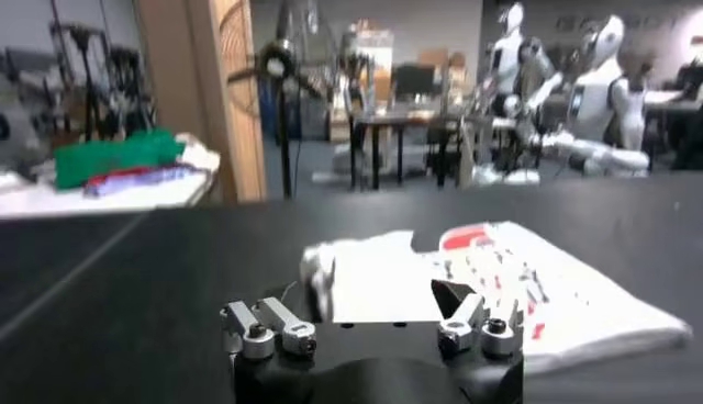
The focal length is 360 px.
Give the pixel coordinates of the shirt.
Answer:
(483,285)

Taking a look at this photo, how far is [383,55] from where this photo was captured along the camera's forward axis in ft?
21.787

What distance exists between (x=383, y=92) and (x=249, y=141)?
280.1 cm

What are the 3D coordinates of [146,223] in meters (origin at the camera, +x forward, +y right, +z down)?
(0.606, -0.347, 0.033)

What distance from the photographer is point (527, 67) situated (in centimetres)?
269.8

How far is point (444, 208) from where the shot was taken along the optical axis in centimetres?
64.5

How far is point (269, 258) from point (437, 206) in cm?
32.1

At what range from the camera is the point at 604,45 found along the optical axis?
5.714 ft

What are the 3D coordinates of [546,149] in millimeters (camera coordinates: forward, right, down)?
(1679, 908, -252)

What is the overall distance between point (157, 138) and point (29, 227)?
416mm

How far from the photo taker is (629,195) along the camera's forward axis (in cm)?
69.0

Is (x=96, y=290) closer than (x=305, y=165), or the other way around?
(x=96, y=290)

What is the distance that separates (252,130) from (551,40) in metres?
7.593

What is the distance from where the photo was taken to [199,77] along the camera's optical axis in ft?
4.610

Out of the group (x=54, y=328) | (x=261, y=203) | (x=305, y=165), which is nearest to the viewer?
(x=54, y=328)

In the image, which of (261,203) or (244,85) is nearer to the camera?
(261,203)

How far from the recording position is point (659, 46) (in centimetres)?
653.7

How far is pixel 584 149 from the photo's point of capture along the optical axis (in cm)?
163.9
